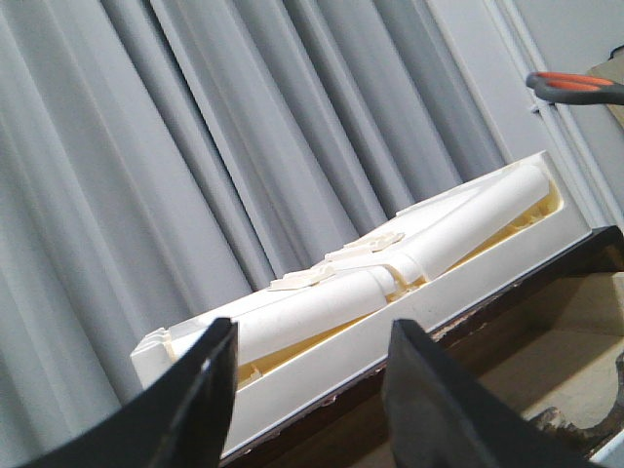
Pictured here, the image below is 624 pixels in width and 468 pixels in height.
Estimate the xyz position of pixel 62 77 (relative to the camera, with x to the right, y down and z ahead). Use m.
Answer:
(-0.432, -0.237, 0.839)

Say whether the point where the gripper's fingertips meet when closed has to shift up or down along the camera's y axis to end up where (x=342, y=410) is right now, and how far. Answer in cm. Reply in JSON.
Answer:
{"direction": "down", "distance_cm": 8.0}

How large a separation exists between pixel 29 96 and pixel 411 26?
2.493 ft

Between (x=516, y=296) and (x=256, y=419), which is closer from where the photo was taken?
(x=256, y=419)

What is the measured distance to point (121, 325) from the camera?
0.771m

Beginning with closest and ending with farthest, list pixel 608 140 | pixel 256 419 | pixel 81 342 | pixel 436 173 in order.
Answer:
pixel 256 419, pixel 81 342, pixel 436 173, pixel 608 140

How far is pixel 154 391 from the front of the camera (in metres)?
0.077

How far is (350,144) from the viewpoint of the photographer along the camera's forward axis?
3.116ft

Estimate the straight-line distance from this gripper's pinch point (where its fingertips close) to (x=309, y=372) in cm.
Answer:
17.8

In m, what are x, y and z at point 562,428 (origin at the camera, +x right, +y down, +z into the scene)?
(0.100, 0.086, 0.195)

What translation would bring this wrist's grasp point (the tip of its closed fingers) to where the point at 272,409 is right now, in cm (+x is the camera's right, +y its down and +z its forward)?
(-2.2, 7.7, 15.7)

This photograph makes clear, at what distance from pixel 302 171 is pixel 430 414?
809 millimetres

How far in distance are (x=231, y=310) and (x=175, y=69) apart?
609mm

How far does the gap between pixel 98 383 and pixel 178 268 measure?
21.2 centimetres

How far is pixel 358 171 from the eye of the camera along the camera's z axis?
3.073ft

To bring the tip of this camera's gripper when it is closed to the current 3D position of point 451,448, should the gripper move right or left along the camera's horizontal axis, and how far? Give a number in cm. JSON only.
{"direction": "right", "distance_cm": 2.1}

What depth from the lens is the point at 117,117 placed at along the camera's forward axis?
2.748ft

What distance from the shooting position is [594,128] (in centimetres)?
111.2

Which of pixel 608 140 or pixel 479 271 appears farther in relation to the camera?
pixel 608 140

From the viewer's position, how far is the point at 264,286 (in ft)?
2.773

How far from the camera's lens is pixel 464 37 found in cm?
106.7

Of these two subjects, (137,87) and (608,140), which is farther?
(608,140)

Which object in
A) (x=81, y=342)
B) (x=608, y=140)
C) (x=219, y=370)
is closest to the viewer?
(x=219, y=370)

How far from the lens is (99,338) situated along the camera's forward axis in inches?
30.36

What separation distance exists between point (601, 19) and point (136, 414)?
139.1cm

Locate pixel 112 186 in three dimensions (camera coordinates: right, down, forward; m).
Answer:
(-0.341, -0.047, 0.824)

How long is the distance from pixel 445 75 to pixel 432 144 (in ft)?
0.555
